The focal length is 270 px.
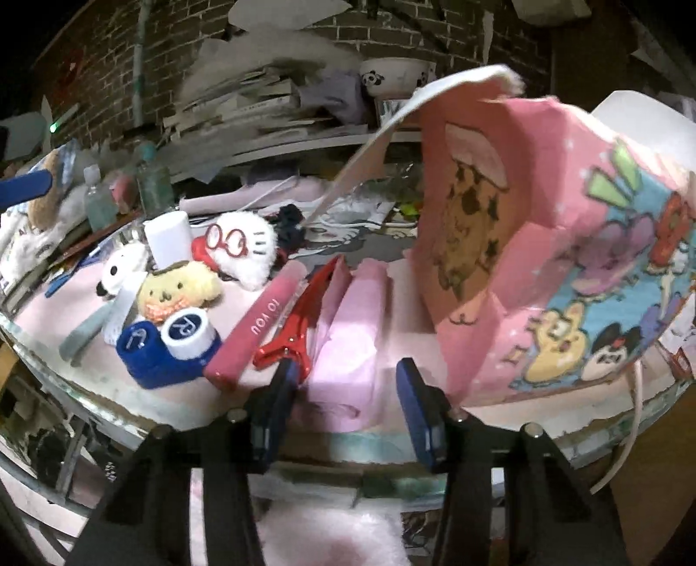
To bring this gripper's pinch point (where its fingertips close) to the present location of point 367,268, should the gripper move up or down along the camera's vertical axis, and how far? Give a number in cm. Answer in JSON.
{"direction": "up", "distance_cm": 5.5}

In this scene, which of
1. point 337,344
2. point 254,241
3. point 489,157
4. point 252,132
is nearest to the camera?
point 489,157

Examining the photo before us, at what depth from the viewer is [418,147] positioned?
0.347 meters

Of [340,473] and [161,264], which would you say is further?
[161,264]

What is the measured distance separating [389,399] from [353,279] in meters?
0.088

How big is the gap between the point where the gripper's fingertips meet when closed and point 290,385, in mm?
35

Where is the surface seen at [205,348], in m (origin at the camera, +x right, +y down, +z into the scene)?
(-0.072, 0.027, 0.119)

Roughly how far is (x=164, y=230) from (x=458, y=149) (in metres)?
0.202

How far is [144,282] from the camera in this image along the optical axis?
0.500ft

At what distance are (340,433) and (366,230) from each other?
0.669 ft

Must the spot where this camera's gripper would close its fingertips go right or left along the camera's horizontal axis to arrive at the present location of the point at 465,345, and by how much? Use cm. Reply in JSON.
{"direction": "right", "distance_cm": 5.0}

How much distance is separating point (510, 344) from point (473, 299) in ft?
0.103

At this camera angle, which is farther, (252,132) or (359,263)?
(252,132)

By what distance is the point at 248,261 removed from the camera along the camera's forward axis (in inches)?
6.68

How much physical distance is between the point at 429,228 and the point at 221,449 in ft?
0.582

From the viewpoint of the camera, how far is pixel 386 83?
283 mm

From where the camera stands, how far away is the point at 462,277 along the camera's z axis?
0.123 meters

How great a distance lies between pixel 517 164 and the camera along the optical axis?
0.061 metres

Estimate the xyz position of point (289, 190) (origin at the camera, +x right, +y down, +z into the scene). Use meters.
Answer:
(-0.071, -0.124, 0.300)

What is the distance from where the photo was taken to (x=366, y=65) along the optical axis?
27.8cm

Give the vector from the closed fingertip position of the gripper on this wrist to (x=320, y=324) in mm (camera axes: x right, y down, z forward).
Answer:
(-16, -20, 16)

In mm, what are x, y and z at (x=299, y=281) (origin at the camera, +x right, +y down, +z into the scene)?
(-33, -9, 179)

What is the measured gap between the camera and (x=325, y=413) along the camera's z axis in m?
0.114

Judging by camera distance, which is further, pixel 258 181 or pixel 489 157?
pixel 258 181

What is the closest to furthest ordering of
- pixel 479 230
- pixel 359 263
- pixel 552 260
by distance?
pixel 552 260 < pixel 479 230 < pixel 359 263

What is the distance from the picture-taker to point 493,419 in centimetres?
10.8

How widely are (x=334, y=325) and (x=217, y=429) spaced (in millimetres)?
87
